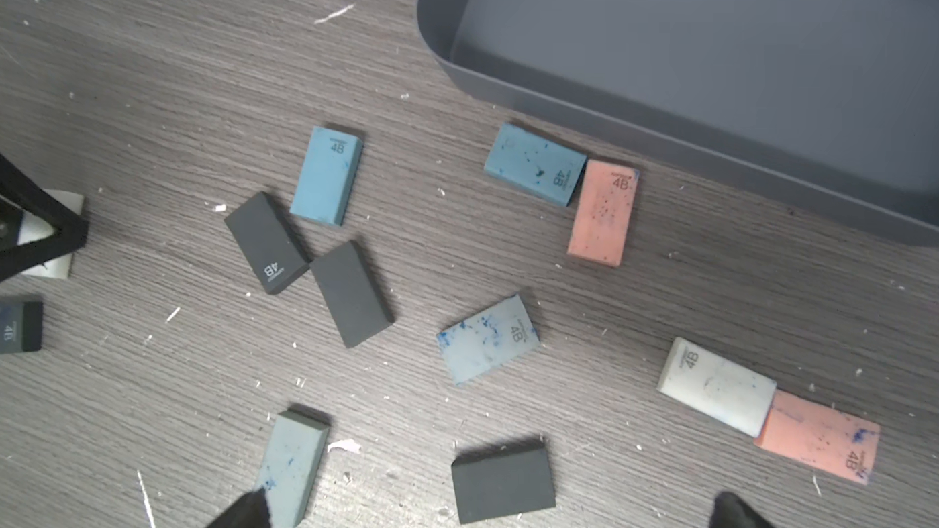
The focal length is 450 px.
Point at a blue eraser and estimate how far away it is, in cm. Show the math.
Location: (320, 200)
Opposite edges: (302, 169), (352, 183)
Size in the image = √((352 − 302)² + (183 − 169)²) = 52 px
Physical size ≈ 2.6 cm
Depth = focal length × physical size / size in the image = 450 × 2.6 / 52 = 22.5 cm
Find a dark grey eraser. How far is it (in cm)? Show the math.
Location: (275, 254)
Opposite edges: (245, 202), (292, 281)
Size in the image = √((292 − 245)² + (281 − 202)²) = 92 px
Physical size ≈ 4.7 cm
Depth = focal length × physical size / size in the image = 450 × 4.7 / 92 = 23.0 cm
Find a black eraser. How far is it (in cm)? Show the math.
Location: (503, 483)
Opposite edges: (454, 491), (551, 473)
Size in the image = √((551 − 454)² + (491 − 473)²) = 99 px
Physical size ≈ 4.5 cm
Depth = focal length × physical size / size in the image = 450 × 4.5 / 99 = 20.5 cm
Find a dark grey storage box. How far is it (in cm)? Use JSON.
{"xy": [799, 72], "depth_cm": 21.8}
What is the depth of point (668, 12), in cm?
22.9
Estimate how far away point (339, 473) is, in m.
0.222
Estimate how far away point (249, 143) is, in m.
0.247
